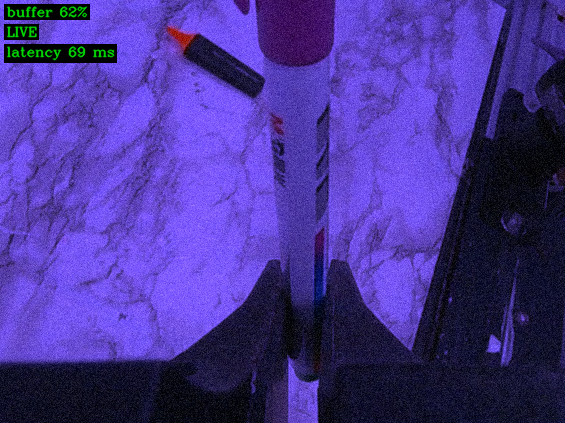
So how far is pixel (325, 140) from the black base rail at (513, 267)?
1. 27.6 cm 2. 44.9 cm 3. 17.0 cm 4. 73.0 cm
2

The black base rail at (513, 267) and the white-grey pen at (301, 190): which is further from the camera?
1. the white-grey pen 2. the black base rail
2

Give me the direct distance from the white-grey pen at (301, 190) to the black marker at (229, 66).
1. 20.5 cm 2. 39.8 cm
2

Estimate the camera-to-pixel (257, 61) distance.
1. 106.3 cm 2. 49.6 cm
2

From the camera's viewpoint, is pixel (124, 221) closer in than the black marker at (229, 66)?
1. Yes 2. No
1

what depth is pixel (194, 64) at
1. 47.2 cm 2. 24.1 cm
1

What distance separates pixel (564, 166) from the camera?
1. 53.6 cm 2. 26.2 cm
1

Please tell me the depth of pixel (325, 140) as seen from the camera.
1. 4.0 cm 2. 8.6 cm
2

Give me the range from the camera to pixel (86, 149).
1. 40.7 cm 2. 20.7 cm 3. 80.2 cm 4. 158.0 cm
1

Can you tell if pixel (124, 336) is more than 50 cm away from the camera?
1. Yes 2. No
2

